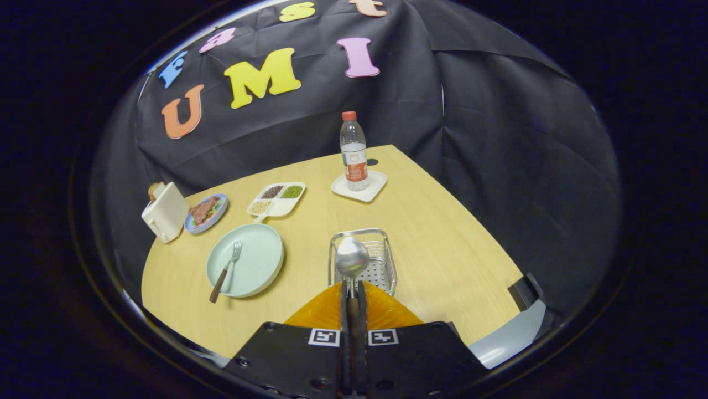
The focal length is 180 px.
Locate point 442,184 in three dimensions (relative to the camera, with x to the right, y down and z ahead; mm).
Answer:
(523, -138, 1032)

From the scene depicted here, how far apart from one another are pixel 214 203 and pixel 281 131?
19.09 inches

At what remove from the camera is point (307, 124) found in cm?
74.4

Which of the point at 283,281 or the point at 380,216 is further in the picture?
the point at 380,216

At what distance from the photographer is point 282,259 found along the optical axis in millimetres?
300

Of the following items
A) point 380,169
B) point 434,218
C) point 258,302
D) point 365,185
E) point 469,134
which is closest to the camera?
point 258,302

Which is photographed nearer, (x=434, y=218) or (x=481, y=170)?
(x=434, y=218)

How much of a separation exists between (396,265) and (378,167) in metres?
0.40

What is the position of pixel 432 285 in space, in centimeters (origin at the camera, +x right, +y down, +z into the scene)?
(11.8, 15.2, 24.2)

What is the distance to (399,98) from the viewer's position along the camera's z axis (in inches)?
28.96

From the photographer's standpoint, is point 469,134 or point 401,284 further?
point 469,134

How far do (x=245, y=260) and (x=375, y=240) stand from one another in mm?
286

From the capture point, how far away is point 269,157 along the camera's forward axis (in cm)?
78.1

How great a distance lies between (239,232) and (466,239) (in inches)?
20.01

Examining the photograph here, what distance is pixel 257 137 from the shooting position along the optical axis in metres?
0.70

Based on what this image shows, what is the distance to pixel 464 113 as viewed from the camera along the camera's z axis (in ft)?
2.12

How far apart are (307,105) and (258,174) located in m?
0.43

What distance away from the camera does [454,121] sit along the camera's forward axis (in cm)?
73.0

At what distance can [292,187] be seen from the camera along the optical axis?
528 millimetres

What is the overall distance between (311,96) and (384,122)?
0.40 meters

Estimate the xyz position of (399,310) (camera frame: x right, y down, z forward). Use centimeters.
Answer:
(2.5, 7.5, 8.8)

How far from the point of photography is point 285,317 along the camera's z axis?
0.21 m

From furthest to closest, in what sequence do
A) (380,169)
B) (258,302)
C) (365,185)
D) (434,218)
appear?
(380,169), (365,185), (434,218), (258,302)
